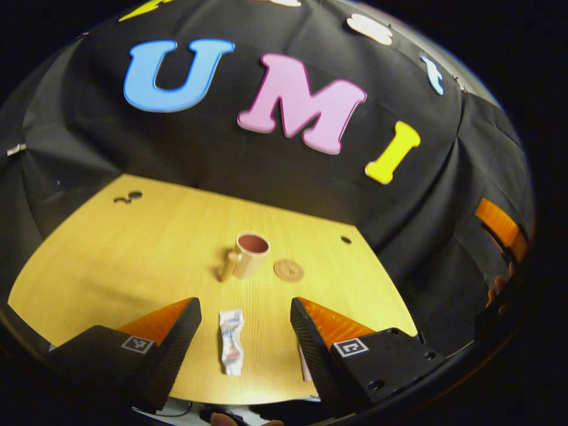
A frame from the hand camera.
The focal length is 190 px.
is the camera less than 600 mm away from the pinkish cup at (248, 254)
Write 1 for yes and 0 for no. -> 1
Need depth of the round brown coaster at (289, 270) from the camera. -> 489 mm.
Please identify which of the wooden desktop at (138, 248) and the small white toothpaste tube at (231, 341) is nearest the camera. -> The small white toothpaste tube.
Looking at this photo, what's the depth of pixel (242, 189)? -> 678 mm.
